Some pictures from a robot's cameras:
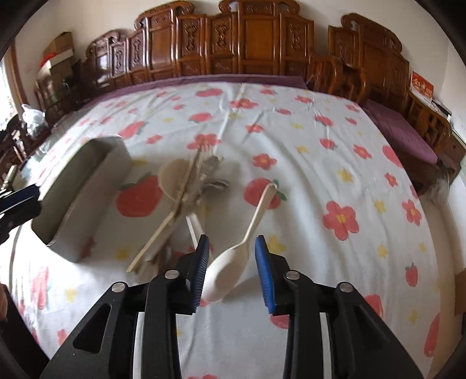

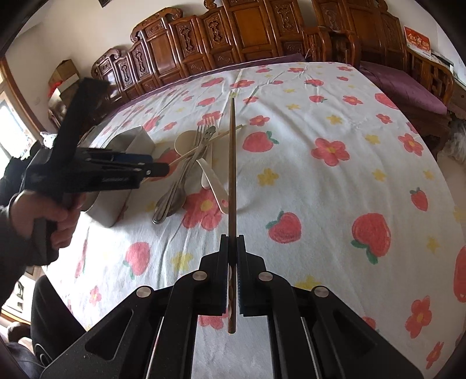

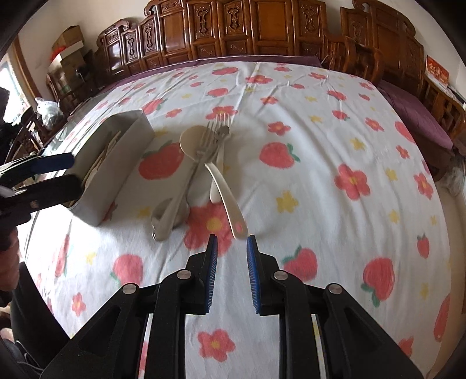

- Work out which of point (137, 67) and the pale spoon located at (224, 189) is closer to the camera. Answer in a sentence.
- The nearer one is the pale spoon located at (224, 189).
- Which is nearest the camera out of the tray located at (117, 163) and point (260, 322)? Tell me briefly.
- Going with point (260, 322).
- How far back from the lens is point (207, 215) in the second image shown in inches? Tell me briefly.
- Around 8.3 in.
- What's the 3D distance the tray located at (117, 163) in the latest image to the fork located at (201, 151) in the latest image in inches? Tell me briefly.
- ~5.0 in
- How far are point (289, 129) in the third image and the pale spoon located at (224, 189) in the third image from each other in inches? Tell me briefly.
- Around 6.0 in.
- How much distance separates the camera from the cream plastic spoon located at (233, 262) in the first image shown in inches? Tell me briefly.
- 5.9 in.
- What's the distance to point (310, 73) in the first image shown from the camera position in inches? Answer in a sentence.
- I'd say 32.0 in.
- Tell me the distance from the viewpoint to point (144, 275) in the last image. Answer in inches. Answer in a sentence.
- It's about 6.4 in away.
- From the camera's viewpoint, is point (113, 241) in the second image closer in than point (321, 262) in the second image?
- nope
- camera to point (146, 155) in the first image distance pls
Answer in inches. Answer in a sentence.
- It's about 11.3 in away.
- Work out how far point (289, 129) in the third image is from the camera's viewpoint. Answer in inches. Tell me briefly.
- Estimated at 10.0 in.
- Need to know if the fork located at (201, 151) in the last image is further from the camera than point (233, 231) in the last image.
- yep
